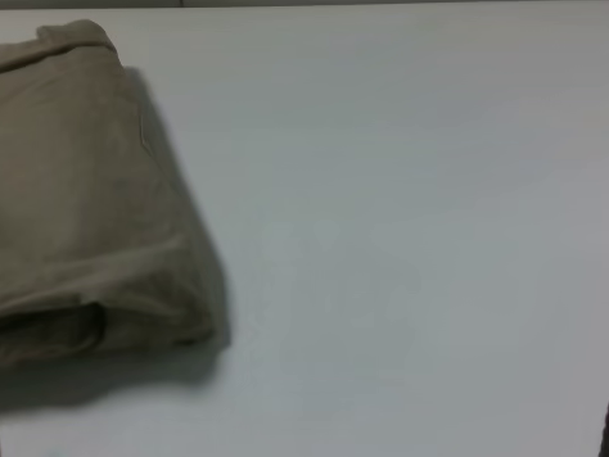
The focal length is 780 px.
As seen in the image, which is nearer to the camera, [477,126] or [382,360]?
[382,360]

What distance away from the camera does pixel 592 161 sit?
0.552m

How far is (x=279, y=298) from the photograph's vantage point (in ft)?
1.533

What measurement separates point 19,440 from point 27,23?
408 millimetres

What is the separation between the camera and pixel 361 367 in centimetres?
43.3

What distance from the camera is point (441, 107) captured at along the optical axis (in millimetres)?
593

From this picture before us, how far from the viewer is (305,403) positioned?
0.417 meters

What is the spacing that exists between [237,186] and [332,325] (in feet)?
0.438

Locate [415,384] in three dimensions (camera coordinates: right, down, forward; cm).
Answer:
(6.0, 8.5, 42.6)

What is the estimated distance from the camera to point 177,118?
23.05 inches

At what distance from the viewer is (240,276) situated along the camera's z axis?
479 millimetres

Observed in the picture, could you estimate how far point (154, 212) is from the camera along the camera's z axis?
0.458 m

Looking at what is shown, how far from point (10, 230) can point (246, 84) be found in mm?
235

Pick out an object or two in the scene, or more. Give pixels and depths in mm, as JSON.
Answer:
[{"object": "jeans", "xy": [1, 208], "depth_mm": 468}]

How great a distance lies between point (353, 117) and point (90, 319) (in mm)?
269

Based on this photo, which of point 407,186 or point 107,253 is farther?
point 407,186

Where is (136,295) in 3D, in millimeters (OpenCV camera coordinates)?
(-86, 34, 396)
